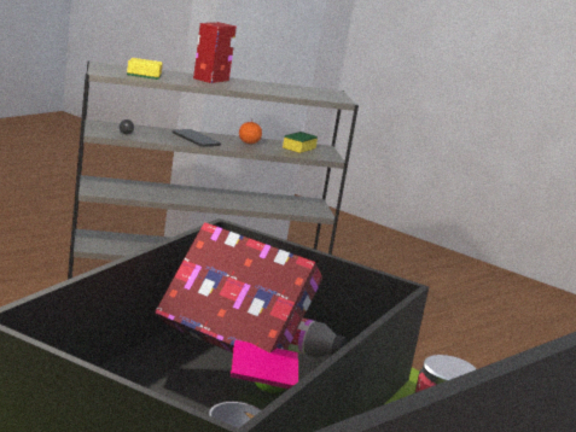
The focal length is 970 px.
From the camera, how far is the box at (239,292)? (in meters) No need to be exact.
Answer: Estimated at 1.5 meters.
From the camera, how far is the tile at (265,365)? (in meters) No need to be exact.
Answer: Estimated at 1.4 meters.
From the camera, how far is the spot at pixel (290,410)? (in meters) No need to be exact.
Answer: Estimated at 1.2 meters.
